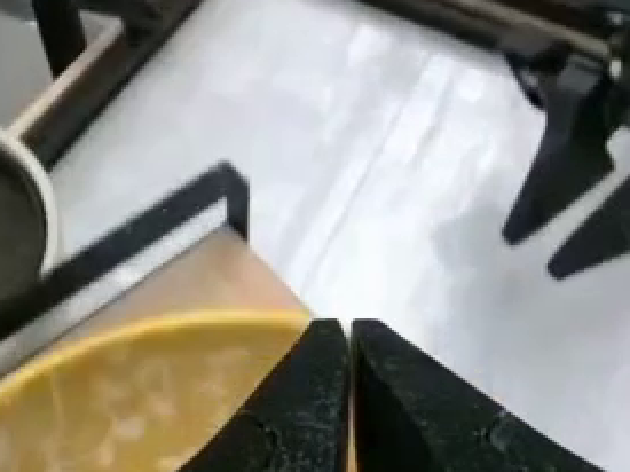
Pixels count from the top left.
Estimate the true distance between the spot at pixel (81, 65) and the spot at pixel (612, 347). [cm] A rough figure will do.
About 36cm
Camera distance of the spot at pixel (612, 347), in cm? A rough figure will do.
About 41cm
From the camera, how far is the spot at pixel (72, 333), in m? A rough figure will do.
About 0.23m
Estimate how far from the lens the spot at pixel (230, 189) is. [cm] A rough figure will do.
About 23cm
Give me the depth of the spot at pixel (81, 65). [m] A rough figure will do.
About 0.47m
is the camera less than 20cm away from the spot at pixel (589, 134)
No
